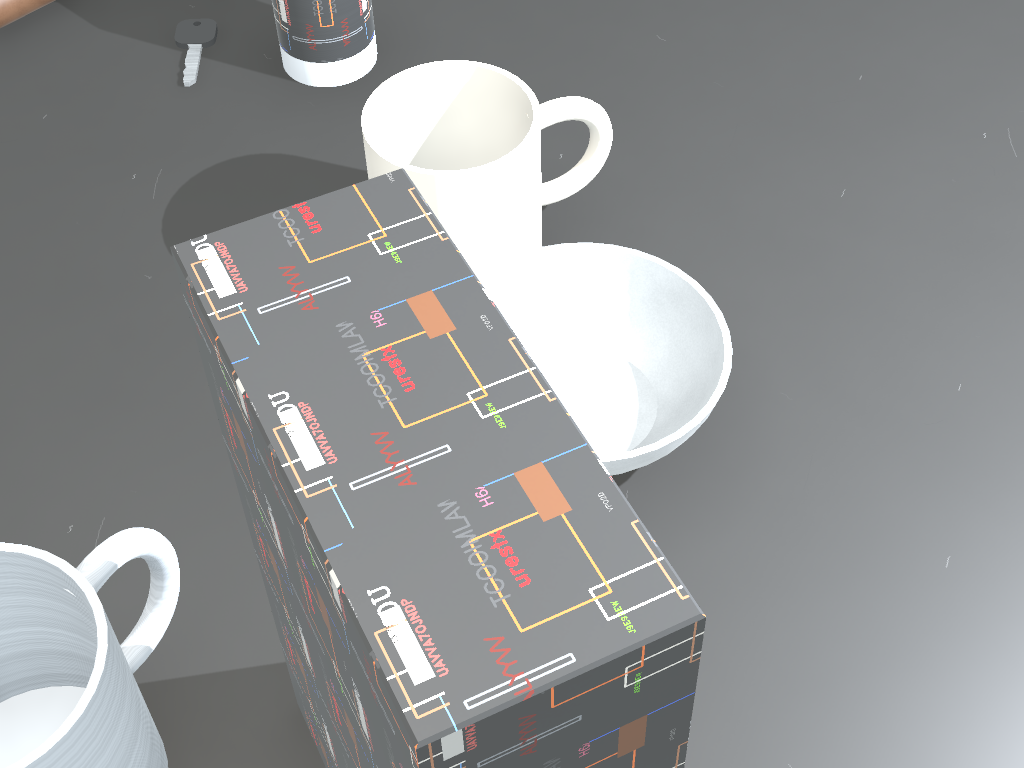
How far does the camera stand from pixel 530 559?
28.5 centimetres

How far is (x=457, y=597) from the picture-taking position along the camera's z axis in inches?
11.01

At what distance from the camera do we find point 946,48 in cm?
74.7

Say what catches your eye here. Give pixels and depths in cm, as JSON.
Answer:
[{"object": "box", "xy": [429, 504], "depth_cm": 29.4}, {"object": "key", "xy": [194, 41], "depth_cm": 76.0}]

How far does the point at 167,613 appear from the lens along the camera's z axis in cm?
50.6

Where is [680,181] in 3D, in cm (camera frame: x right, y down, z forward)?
(7.9, -9.5, 68.7)

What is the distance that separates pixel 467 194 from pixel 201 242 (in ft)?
0.827

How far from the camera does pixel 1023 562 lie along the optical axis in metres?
0.546

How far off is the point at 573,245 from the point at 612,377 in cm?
5.7

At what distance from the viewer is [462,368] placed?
0.317m

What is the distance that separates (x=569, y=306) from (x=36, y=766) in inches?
11.52

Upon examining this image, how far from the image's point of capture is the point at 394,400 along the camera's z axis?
0.312 meters

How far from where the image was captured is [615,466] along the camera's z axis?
53.7 cm

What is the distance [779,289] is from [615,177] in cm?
10.1

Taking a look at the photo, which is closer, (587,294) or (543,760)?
(543,760)

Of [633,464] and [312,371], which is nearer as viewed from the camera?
[312,371]

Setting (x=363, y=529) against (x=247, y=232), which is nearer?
(x=363, y=529)

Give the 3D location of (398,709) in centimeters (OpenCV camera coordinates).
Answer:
(-2.1, 5.9, 26.5)
